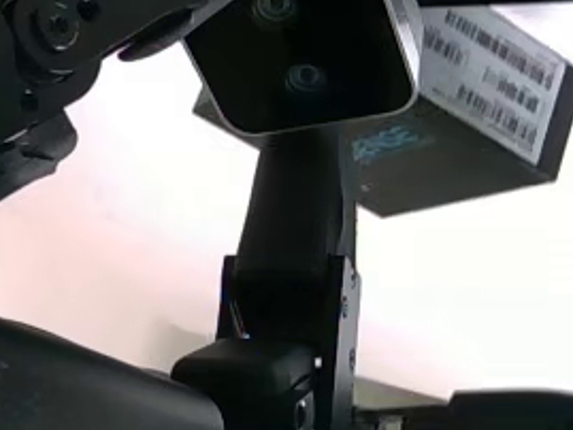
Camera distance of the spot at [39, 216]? Around 74.3cm.
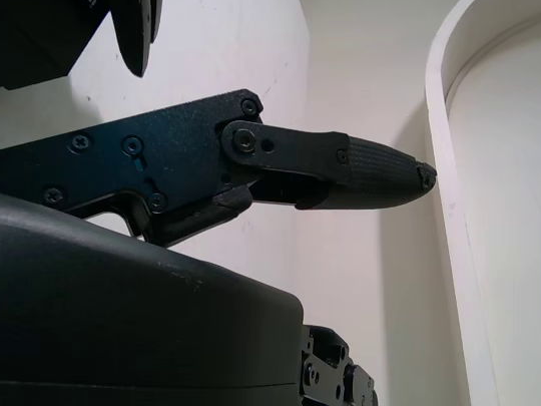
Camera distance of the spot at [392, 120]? Around 118.6cm.
